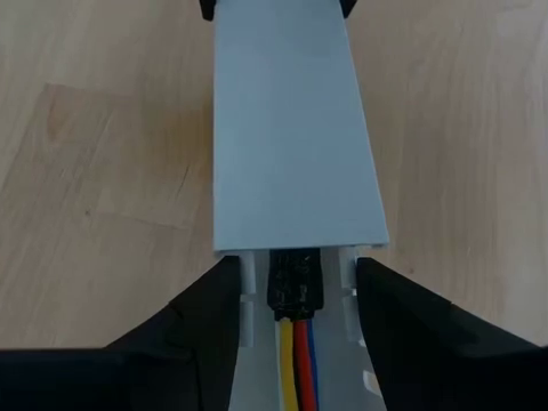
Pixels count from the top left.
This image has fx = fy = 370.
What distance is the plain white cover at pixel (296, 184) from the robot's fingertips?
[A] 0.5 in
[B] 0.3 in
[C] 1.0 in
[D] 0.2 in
C
